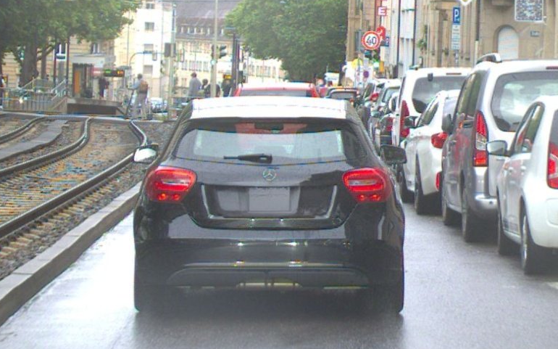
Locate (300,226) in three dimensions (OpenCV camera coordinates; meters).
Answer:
(0.13, 0.32, 15.38)

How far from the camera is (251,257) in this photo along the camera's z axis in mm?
15356

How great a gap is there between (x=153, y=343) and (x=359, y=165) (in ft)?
6.03

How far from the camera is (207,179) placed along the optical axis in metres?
15.4

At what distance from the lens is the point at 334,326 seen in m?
15.5

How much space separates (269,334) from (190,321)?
598 mm

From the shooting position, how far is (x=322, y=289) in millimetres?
15411

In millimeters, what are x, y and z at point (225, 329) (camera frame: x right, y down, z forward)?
(-334, 948, 15324)

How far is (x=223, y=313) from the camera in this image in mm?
15626

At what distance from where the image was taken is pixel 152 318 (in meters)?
15.5

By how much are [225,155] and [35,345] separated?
1.97 meters

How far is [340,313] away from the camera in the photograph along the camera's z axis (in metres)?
15.5

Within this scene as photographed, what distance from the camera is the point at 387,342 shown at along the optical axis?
14.7 m

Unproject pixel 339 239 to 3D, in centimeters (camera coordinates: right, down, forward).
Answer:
(37, 40, 1546)

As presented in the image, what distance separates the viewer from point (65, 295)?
1727cm
